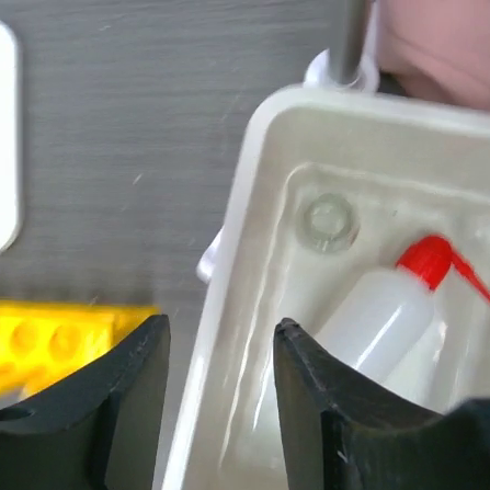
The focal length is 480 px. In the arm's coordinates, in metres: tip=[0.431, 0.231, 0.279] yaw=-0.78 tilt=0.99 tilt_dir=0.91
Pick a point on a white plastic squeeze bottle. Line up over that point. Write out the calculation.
White plastic squeeze bottle: at (374, 329)
Where the gripper would land: (277, 320)
Offset right in the image ≈ 0.072 m
Offset up in the image ≈ -0.006 m
Image right, in the arm's axes = (cos(yaw), sin(yaw)) = (cos(-0.78), sin(-0.78)) = (0.711, -0.703)
Image up, in the arm's axes = (-sin(yaw), cos(yaw)) = (0.703, 0.711)
Move = offset right × image right + offset up × image up = 0.072 × (0.711, -0.703) + (-0.006) × (0.703, 0.711) = (0.047, -0.055) m
New position = tip + move = (0.431, 0.231) + (0.047, -0.055) = (0.478, 0.176) m
Distance to move = √(0.047² + (-0.055)²) = 0.072 m
Already lined up (within 0.02 m)? 0.072 ≥ 0.02, so no
